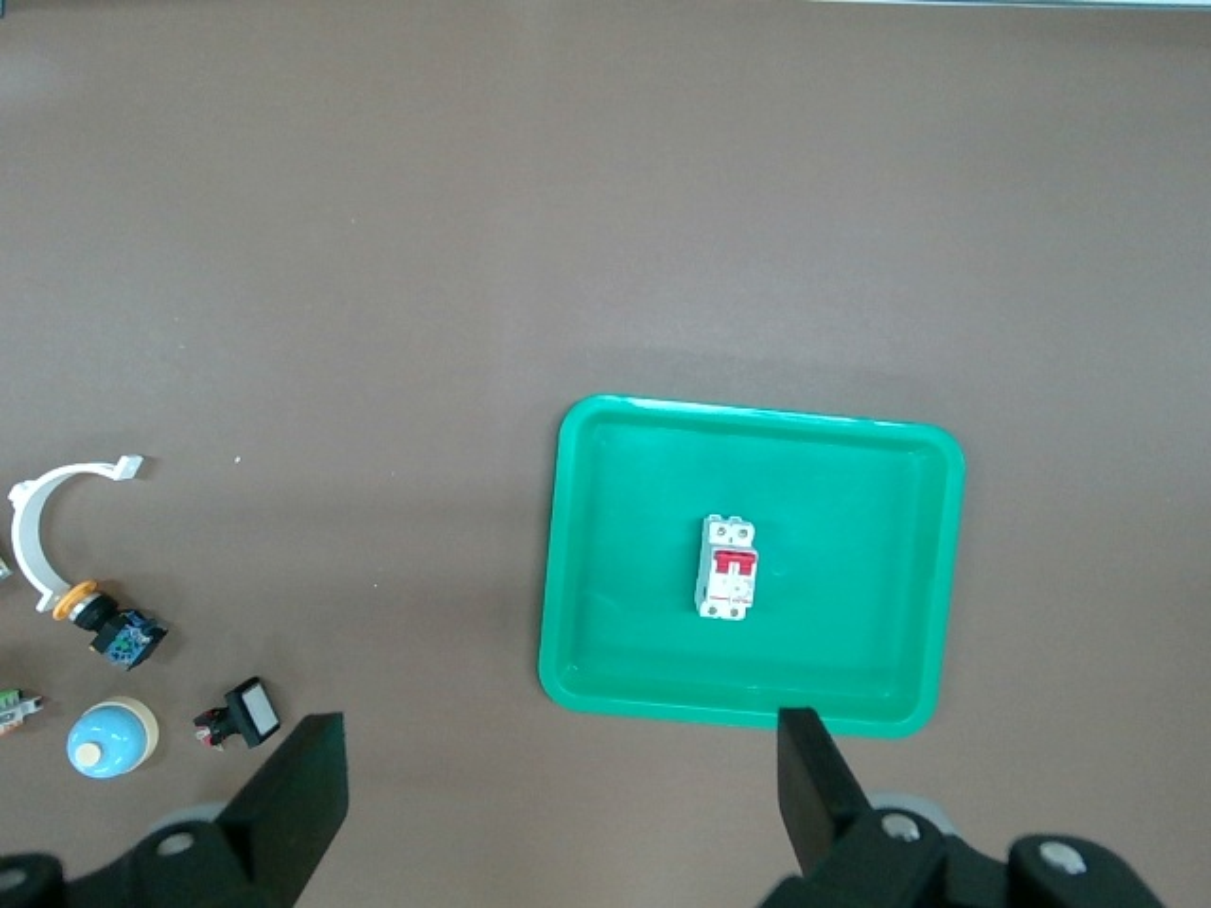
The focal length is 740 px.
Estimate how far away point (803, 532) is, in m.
0.623
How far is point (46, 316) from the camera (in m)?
0.614
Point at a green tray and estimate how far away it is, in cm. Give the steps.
Pixel: (852, 502)
Endpoints: (550, 549), (948, 586)
Apparent size = √((948 − 550)² + (586 − 549)²) = 400 px
Real size ≈ 32.9 cm
Distance from the camera = focal length × real size / apparent size = 740 × 32.9 / 400 = 60.9 cm
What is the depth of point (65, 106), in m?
0.603
